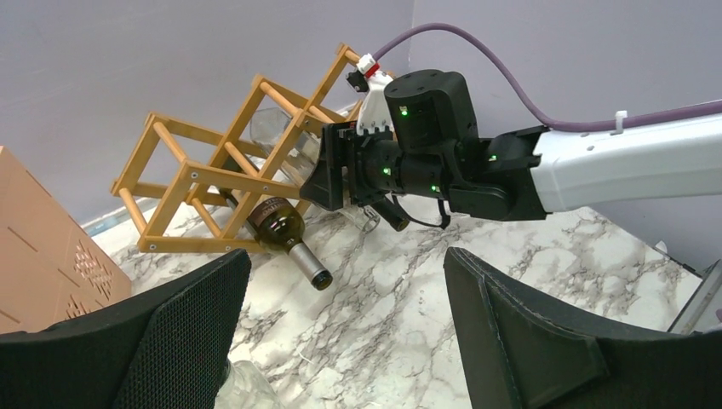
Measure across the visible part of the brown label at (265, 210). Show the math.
Real span ≈ 5.9 cm
Opposite edges: (249, 220), (285, 199)
Span in pixels = sqrt((285 - 249)^2 + (220 - 199)^2) = 42 px
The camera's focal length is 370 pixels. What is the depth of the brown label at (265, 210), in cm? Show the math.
Distance from the camera = focal length * real span / span in pixels = 370 * 5.9 / 42 = 52.0 cm
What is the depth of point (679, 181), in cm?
24.5
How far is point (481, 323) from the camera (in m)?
0.107
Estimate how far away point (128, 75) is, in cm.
54.9
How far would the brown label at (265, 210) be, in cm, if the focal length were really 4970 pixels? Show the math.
Distance from the camera = focal length * real span / span in pixels = 4970 * 5.9 / 42 = 698.2 cm
